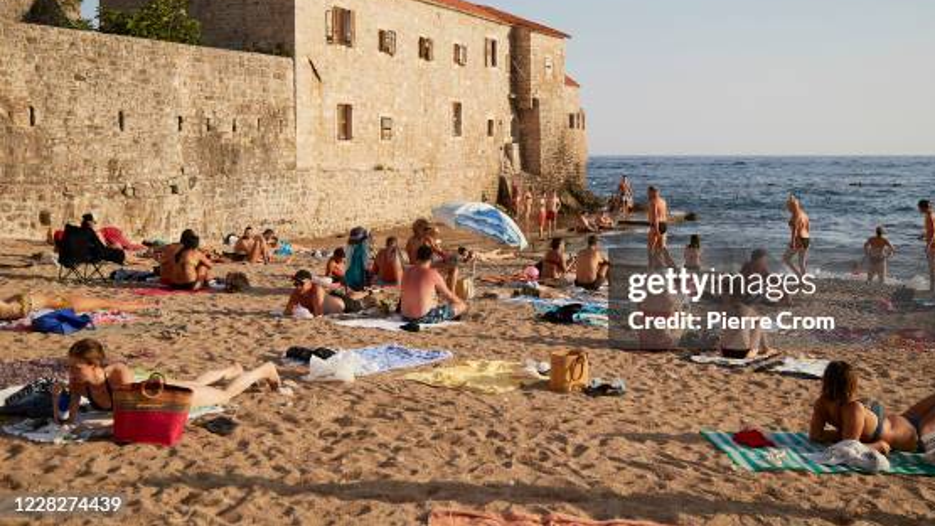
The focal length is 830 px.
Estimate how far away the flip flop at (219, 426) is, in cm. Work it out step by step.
Edges: (205, 429), (237, 420)
Physical size ≈ 25.4 cm
Apparent size = √((237 − 205)² + (429 − 420)²) = 33 px
Distance = focal length × physical size ÷ apparent size = 830 × 25.4 ÷ 33 = 638.8 cm
